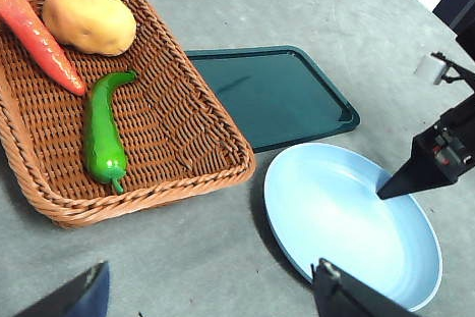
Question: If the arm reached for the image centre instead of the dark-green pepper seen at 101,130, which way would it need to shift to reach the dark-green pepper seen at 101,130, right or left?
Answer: Left.

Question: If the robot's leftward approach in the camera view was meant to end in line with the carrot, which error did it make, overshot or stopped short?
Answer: Stopped short.

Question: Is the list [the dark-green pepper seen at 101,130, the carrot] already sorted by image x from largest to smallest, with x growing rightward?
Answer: Yes.

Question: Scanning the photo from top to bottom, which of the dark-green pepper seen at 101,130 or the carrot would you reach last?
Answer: The dark-green pepper.

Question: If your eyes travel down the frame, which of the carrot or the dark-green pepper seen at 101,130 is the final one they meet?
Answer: The dark-green pepper.

